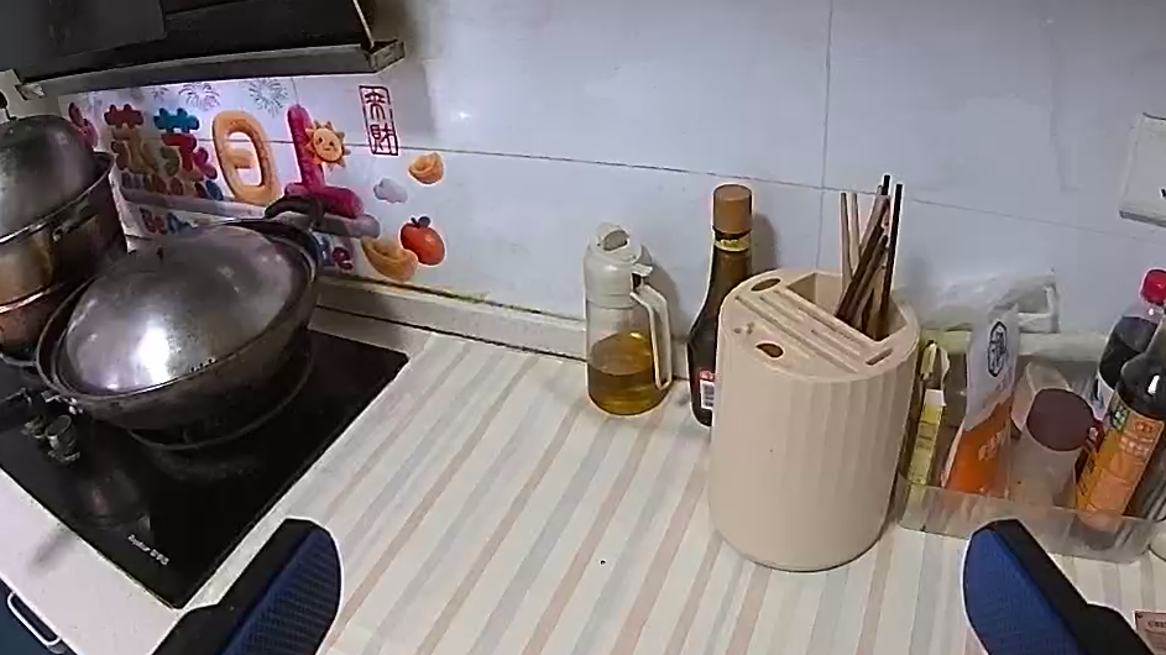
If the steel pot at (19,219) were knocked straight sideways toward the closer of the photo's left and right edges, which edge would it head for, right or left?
left
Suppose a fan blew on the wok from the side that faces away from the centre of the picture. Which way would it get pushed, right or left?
right
